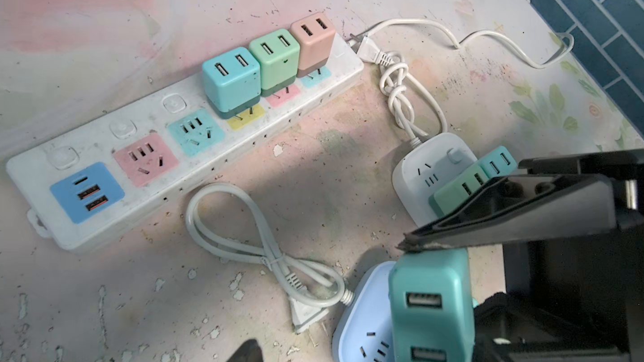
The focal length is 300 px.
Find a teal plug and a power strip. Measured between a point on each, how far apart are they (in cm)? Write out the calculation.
Teal plug: pixel (431, 316), depth: about 10.7 cm
Power strip: pixel (31, 180), depth: about 21.4 cm
Gap across the image: about 26.5 cm
Depth gap = 21.4 - 10.7 = 10.7 cm
Distance = sqrt(gap across the image^2 + depth gap^2) = sqrt(26.5^2 + 10.7^2) = 28.6 cm
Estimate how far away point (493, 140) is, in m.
0.411
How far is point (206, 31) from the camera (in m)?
0.331
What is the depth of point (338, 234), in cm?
29.7
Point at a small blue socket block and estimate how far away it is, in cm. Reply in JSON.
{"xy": [356, 329], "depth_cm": 24.6}
